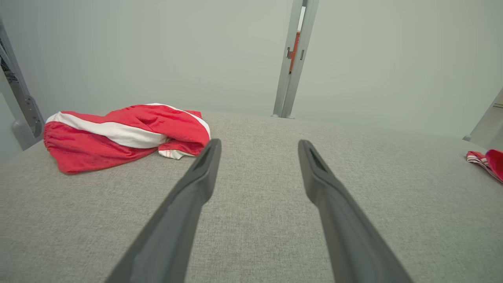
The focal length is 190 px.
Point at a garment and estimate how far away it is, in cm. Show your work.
Pixel: (91, 142)
Edges: (45, 144), (209, 128)
Apparent size = √((209 − 45)² + (144 − 128)²) = 165 px
Physical size ≈ 23.2 cm
Distance from the camera = focal length × physical size ÷ apparent size = 190 × 23.2 ÷ 165 = 26.7 cm
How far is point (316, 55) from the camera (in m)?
0.70
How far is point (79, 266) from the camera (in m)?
0.16
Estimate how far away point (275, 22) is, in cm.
63.9
